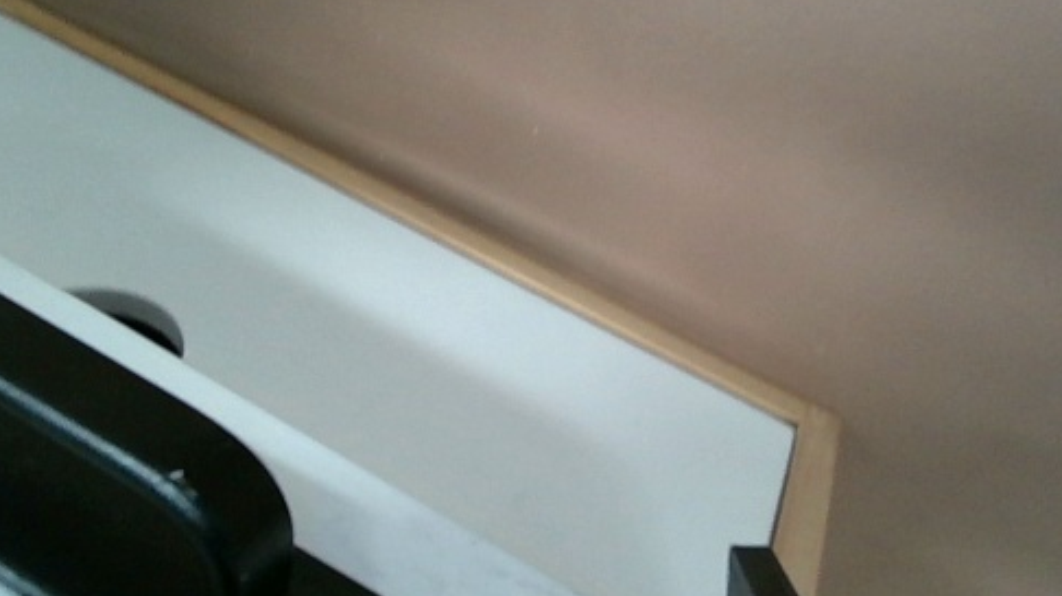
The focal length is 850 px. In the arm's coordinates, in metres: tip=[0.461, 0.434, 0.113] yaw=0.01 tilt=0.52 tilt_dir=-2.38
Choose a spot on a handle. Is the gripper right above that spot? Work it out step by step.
Handle: pixel (57, 461)
Where the gripper would land: (648, 292)
Error right in the image ≈ -0.059 m
Error up in the image ≈ 0.036 m (measured in the arm's xy plane; from this camera angle, the point appears below the landing spot)
Image right, in the arm's axes = (cos(yaw), sin(yaw)) = (cos(0.01), sin(0.01)) = (1.000, 0.010)
Image up, in the arm's axes = (-sin(yaw), cos(yaw)) = (-0.010, 1.000)
Move = error right * image right + error up * image up = -0.059 * (1.000, 0.010) + 0.036 * (-0.010, 1.000) = (-0.059, 0.035) m
Goal = tip + move = (0.461, 0.434) + (-0.059, 0.035) = (0.402, 0.469) m
Length of the move = sqrt((-0.059)^2 + 0.035^2) = 0.069 m
Lined up (within 0.02 m)? 0.069 >= 0.02, so no
